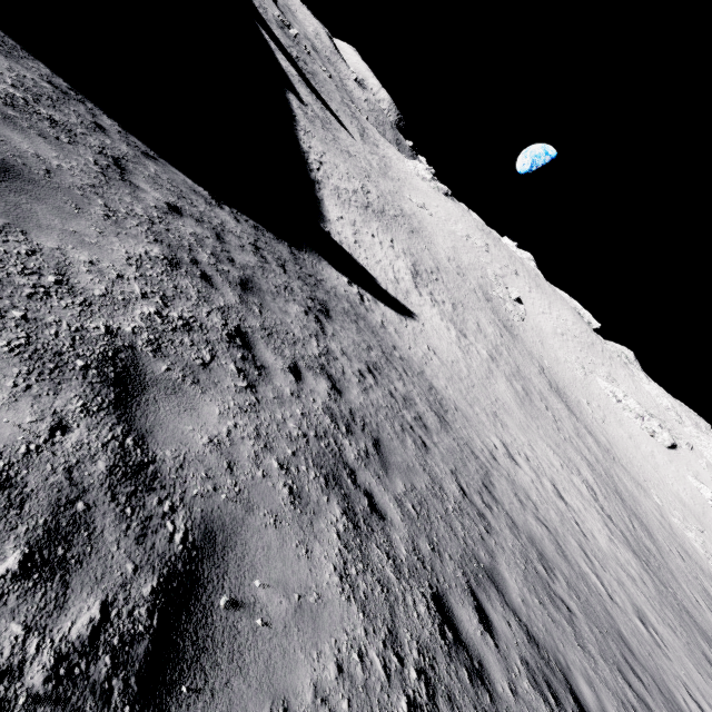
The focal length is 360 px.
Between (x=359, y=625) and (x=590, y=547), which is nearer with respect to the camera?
(x=359, y=625)

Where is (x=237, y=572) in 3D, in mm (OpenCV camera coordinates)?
(-794, 1449, 2385)

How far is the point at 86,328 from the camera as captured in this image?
2.92 meters

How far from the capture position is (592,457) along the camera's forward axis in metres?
30.0

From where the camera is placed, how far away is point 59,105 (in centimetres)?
590

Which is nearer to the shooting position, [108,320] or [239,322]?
[108,320]

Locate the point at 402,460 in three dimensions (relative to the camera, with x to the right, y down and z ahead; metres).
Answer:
(0.84, 1.88, 6.45)

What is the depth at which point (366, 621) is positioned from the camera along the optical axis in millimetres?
2947

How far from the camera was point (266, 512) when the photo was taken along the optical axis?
2973mm

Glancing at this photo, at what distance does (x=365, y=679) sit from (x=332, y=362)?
5587 mm

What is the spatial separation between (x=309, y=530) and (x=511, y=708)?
2.85 m

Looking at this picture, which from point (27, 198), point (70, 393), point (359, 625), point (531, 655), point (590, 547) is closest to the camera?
point (70, 393)

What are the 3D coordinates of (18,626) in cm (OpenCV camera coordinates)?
(-139, 112, 147)

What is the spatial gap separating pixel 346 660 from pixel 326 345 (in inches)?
247

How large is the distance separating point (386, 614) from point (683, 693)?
36.4 feet

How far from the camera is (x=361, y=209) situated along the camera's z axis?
33.5 meters

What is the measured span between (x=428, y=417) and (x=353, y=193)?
3027cm

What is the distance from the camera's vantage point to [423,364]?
17562 mm

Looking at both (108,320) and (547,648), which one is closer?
(108,320)

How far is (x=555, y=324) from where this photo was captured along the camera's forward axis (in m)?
59.0

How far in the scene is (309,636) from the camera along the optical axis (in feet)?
8.03

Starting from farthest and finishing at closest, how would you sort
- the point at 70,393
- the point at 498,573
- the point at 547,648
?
the point at 498,573 → the point at 547,648 → the point at 70,393

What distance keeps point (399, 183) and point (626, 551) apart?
198ft
